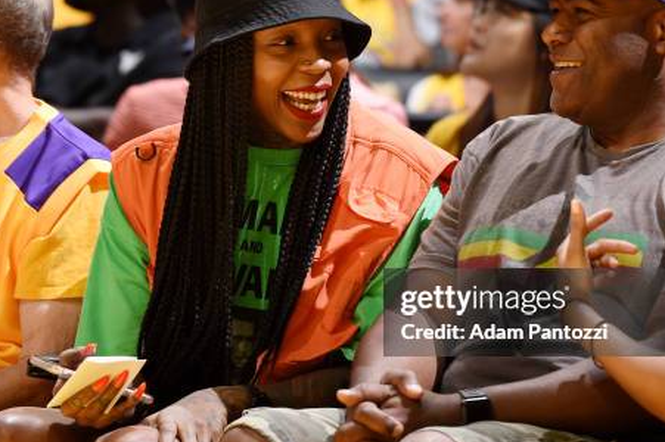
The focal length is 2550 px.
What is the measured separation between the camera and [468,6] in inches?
382

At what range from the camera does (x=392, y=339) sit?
532 cm

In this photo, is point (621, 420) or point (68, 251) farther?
point (68, 251)

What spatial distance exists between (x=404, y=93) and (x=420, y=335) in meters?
4.81

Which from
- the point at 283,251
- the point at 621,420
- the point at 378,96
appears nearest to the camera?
the point at 621,420

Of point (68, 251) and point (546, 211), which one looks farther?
point (68, 251)

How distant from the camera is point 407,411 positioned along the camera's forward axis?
4867 mm

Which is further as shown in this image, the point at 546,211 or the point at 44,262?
the point at 44,262

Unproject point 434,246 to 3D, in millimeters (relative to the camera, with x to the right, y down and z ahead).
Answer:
(216, 55, 5428)

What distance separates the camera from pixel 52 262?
6.09m

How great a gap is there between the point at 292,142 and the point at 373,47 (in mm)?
5416

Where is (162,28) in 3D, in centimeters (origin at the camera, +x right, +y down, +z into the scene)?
(-67, -76, 1001)

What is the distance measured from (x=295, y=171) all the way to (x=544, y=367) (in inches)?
40.7

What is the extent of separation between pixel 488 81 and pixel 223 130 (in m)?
3.05

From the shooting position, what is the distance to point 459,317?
211 inches

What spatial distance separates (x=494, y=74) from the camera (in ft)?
28.5

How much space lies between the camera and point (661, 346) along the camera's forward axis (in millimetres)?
4633

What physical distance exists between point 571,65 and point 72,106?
5042 millimetres

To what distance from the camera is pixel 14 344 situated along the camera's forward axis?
6.19m

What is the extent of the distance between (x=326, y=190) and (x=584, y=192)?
86cm

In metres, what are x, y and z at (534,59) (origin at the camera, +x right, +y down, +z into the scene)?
(0.67, -0.53, 8.43)

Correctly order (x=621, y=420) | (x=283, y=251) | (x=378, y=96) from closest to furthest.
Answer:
1. (x=621, y=420)
2. (x=283, y=251)
3. (x=378, y=96)

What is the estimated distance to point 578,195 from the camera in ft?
16.7
